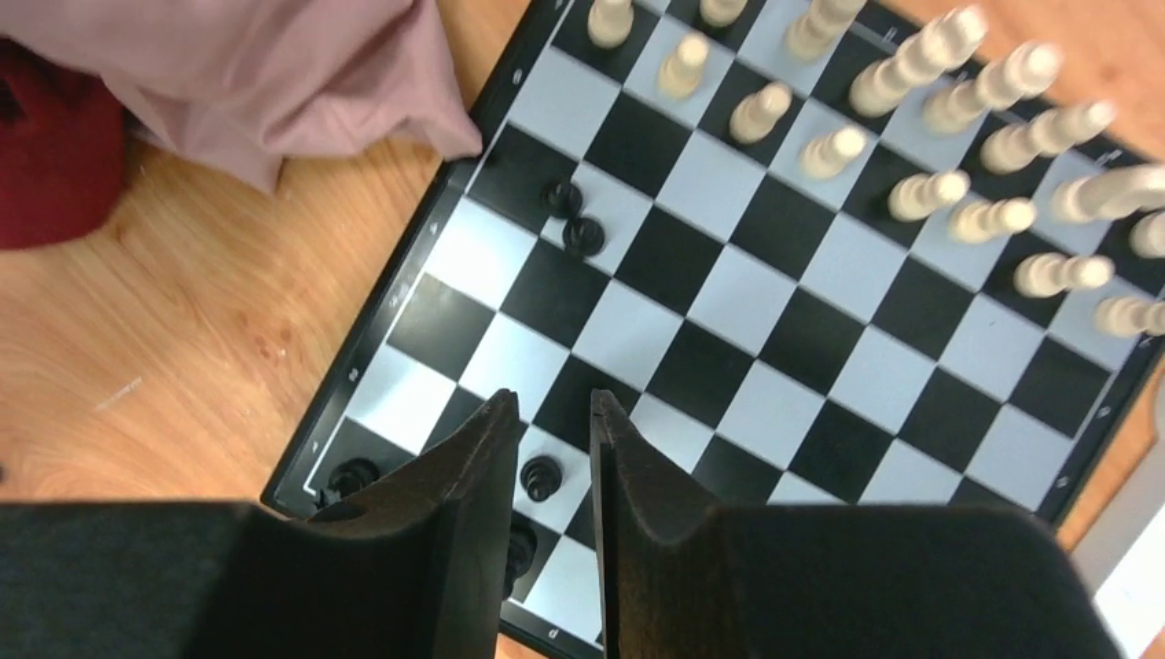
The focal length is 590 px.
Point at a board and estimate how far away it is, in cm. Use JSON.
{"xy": [823, 350], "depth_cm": 22.7}
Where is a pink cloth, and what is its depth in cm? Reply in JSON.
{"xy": [260, 81], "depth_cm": 20.2}
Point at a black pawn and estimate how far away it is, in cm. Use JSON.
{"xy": [540, 477], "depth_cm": 22.0}
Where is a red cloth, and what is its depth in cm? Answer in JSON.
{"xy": [62, 140], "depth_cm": 20.1}
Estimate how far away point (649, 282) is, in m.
0.225
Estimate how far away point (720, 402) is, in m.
0.227
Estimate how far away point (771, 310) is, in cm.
22.6
